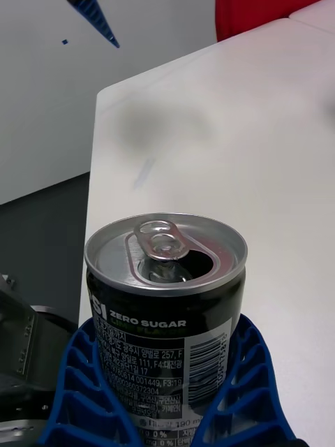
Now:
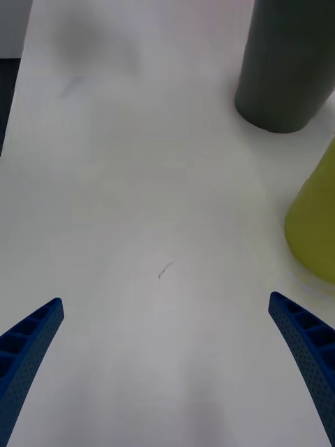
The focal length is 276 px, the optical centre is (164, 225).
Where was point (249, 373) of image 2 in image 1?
out of view
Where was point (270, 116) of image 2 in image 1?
out of view
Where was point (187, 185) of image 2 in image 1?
out of view
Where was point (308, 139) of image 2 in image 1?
out of view
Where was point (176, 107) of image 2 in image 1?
[278, 156]
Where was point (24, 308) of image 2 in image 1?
out of view
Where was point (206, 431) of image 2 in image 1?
out of view
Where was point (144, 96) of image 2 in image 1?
[231, 155]
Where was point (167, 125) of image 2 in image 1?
[274, 180]
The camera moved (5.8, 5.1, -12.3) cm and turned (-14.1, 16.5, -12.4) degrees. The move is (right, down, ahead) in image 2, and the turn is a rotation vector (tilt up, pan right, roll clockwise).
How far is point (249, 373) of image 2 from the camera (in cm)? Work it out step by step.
In image 1: out of view, so can't triangulate
Depth by eye ≈ 32.3 cm
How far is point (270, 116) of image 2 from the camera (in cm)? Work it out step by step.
In image 1: out of view, so can't triangulate
Depth by eye ≈ 49.3 cm
